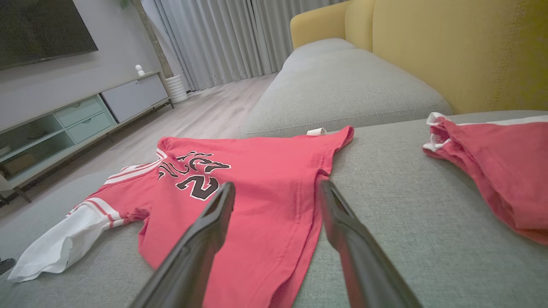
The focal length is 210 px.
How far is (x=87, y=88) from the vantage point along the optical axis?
2.13m

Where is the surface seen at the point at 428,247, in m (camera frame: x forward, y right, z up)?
(0.158, 0.118, -0.058)

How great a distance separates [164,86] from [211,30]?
4.128 feet

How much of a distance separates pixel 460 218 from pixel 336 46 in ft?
5.70

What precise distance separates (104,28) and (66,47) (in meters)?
0.66

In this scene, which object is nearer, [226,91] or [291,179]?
[291,179]

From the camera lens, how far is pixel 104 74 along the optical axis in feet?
7.58

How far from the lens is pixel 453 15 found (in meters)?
0.47

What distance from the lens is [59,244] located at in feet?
0.82

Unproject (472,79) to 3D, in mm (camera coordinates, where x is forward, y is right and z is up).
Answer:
(446, 437, 204)

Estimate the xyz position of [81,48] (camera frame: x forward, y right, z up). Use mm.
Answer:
(2017, -1928, 1238)

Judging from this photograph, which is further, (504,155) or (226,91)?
(226,91)

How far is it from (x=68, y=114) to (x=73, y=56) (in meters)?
0.83

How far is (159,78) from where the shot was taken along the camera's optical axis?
2.66m

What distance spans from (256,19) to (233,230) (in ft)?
12.02

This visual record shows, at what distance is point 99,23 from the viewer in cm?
227.2

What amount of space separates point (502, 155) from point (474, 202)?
0.04 m

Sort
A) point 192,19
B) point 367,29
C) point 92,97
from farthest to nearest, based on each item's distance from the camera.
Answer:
point 192,19 > point 92,97 > point 367,29

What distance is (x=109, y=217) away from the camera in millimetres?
271

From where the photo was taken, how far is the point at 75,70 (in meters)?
2.03

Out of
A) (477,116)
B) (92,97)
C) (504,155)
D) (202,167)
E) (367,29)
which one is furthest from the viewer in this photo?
(92,97)

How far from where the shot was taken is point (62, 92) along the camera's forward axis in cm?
190.6

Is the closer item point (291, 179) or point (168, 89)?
point (291, 179)
